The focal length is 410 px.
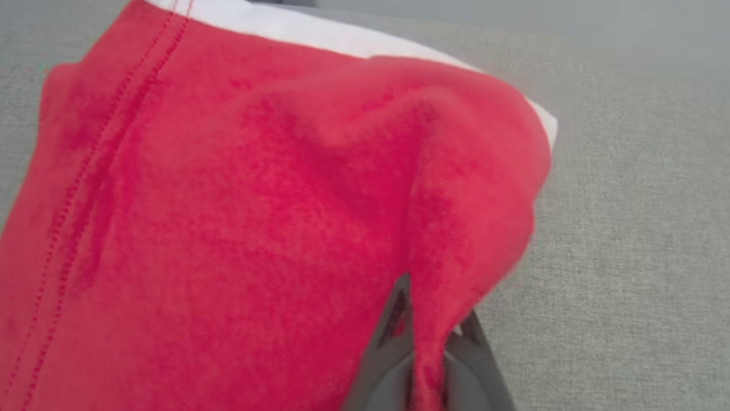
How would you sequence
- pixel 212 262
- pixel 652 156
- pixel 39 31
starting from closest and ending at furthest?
pixel 212 262
pixel 652 156
pixel 39 31

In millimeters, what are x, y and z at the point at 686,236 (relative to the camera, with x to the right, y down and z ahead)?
(148, 14, 172)

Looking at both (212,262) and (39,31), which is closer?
(212,262)

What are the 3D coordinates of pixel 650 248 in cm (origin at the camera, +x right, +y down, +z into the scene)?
(12.8, 1.9, 17.1)

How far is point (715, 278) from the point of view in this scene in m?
0.165

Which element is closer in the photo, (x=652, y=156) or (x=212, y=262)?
(x=212, y=262)

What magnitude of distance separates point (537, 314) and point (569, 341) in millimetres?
20

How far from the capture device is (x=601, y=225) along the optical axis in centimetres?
17.2

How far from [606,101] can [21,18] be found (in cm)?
32.7

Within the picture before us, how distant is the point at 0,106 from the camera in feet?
0.718

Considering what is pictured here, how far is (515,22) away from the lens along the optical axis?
1.810 feet

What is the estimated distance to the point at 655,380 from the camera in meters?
0.152

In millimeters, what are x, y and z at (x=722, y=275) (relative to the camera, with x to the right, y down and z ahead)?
(160, 32, 165)

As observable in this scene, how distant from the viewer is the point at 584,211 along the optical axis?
6.78 inches

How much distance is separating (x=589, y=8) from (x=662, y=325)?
0.500 m

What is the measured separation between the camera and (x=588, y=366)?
0.506 ft

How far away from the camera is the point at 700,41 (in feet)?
1.705

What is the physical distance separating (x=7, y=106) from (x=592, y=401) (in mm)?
298

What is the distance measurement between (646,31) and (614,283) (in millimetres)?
531

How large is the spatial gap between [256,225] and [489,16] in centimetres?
52.4

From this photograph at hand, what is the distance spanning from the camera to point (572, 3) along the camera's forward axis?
512 mm

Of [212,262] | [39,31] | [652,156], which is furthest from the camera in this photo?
[39,31]
